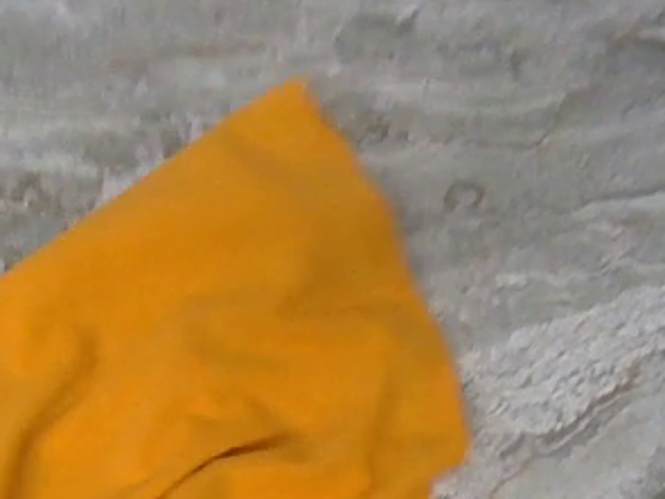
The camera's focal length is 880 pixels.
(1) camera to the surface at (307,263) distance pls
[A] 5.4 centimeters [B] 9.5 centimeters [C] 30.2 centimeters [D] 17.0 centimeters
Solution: [C]
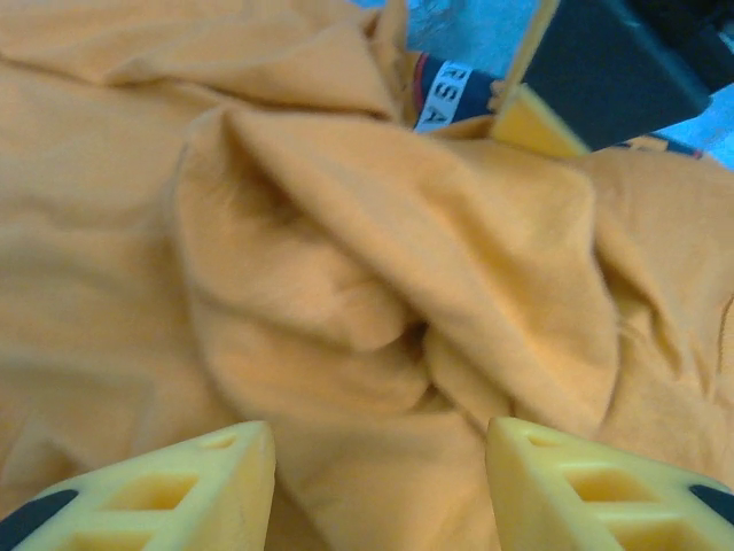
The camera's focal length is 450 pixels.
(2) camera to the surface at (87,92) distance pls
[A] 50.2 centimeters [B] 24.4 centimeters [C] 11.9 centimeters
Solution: [B]
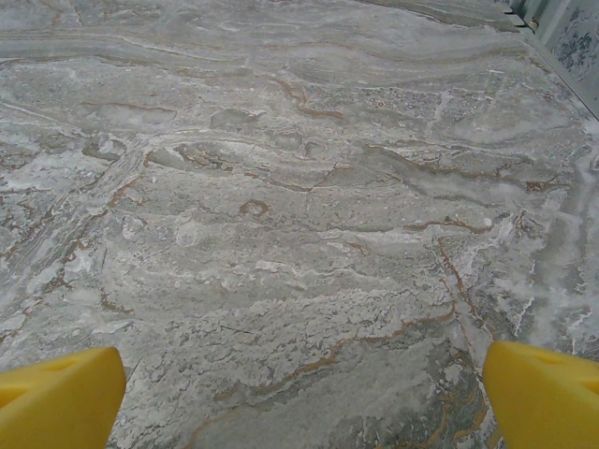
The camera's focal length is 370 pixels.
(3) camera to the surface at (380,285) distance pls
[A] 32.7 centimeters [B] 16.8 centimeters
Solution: [B]
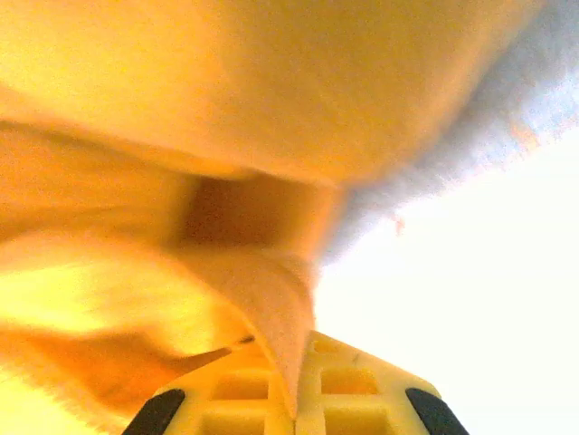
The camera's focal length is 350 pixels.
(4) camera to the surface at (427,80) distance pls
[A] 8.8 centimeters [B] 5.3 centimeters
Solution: [A]
